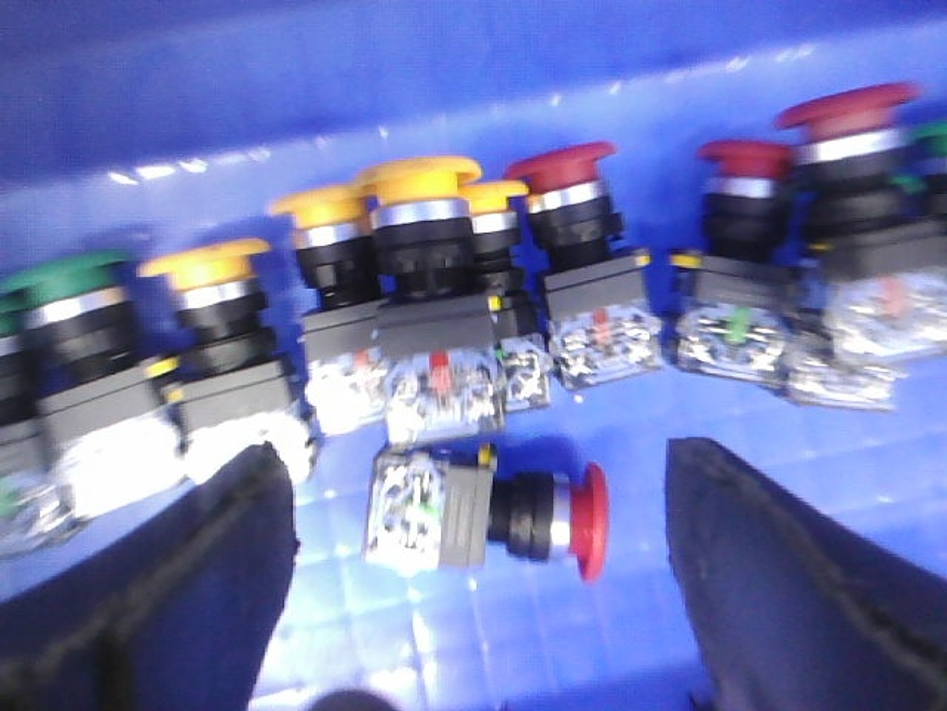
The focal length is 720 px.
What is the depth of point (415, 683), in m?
0.260
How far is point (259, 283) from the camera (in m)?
0.231
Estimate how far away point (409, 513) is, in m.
0.235
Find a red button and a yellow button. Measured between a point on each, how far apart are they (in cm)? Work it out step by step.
Red button: pixel (570, 166), depth ≈ 22.9 cm
Yellow button: pixel (222, 262), depth ≈ 22.3 cm
Difference in the image plane ≈ 11.2 cm
Depth difference = 22.9 − 22.3 = 0.6 cm
Total distance = √(difference in the image plane² + depth difference²) = √(11.2² + 0.6²) = 11.2 cm
